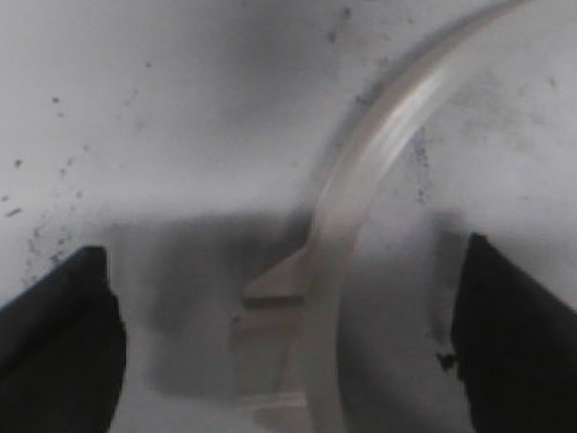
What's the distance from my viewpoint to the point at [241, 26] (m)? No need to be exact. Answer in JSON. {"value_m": 0.13}
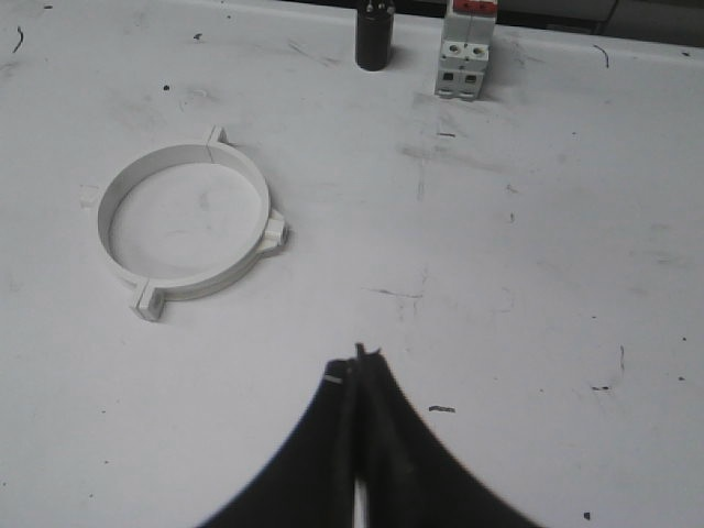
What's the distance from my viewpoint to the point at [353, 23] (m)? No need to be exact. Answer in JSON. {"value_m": 0.49}
